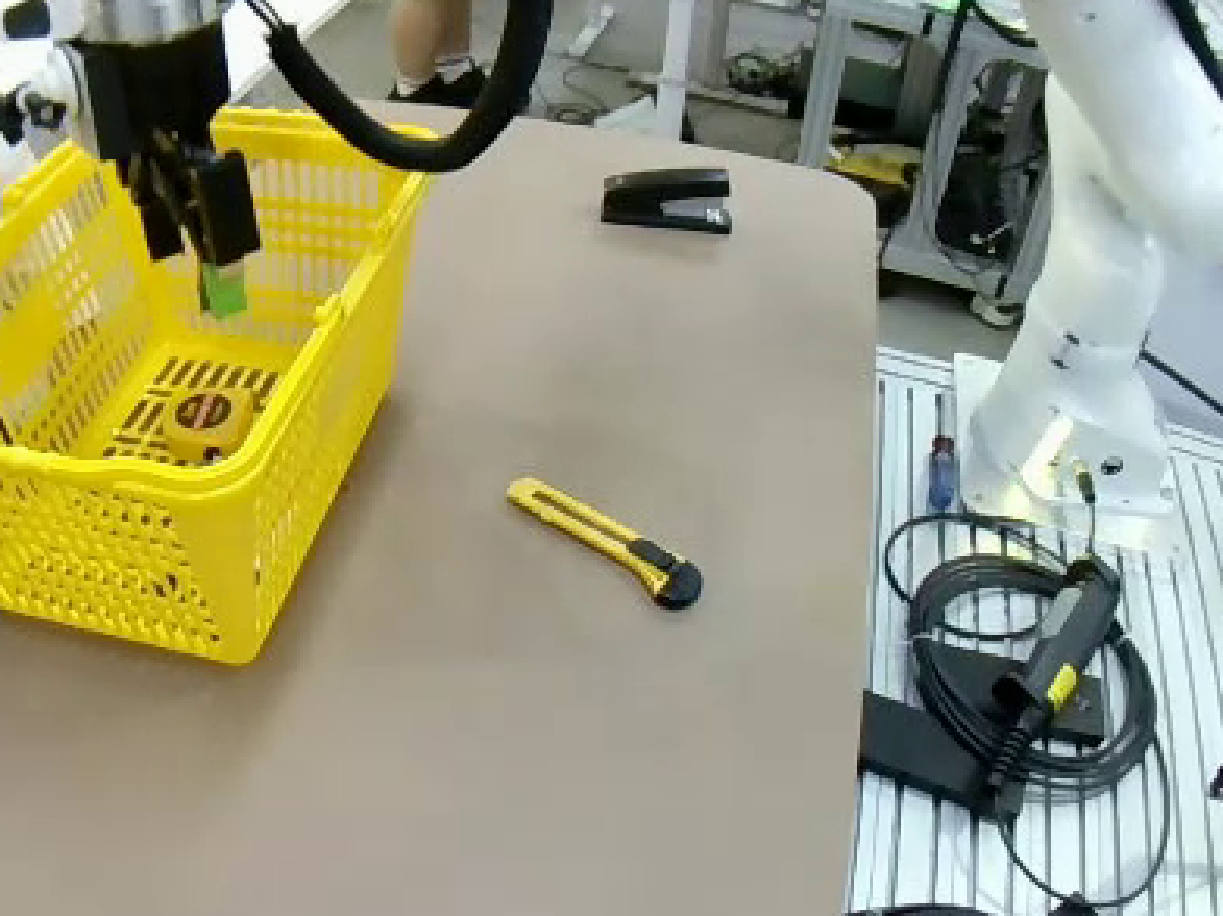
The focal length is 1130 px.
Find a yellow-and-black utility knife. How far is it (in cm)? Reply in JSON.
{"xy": [674, 579], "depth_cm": 68.9}
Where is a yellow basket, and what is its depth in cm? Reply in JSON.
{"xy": [14, 389], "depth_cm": 66.4}
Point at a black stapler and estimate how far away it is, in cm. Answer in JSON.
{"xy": [674, 195], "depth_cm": 95.1}
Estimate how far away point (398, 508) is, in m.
0.74
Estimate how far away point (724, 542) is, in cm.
72.8
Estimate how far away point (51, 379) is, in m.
0.70
